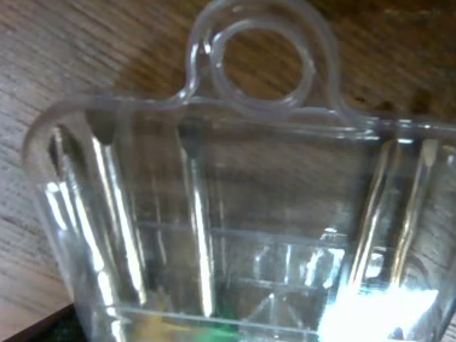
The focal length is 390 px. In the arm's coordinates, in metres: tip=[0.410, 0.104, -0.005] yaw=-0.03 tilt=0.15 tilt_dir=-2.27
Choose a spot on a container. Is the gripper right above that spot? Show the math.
Container: pixel (271, 225)
Spot straight below the gripper: (283, 321)
Error right in the picture ≈ -0.003 m
Error up in the picture ≈ 0.028 m
Picture right, in the arm's axes = (cos(yaw), sin(yaw)) = (cos(-0.03), sin(-0.03)) = (1.000, -0.030)
Picture up, in the arm's axes = (-sin(yaw), cos(yaw)) = (0.030, 1.000)
Move = error right · picture right + error up · picture up = -0.003 · (1.000, -0.030) + 0.028 · (0.030, 1.000) = (-0.002, 0.028) m
Target = tip + move = (0.410, 0.104) + (-0.002, 0.028) = (0.408, 0.132) m
Distance to move = √((-0.002)² + 0.028²) = 0.028 m
Lined up (within 0.02 m)? 0.028 ≥ 0.02, so no
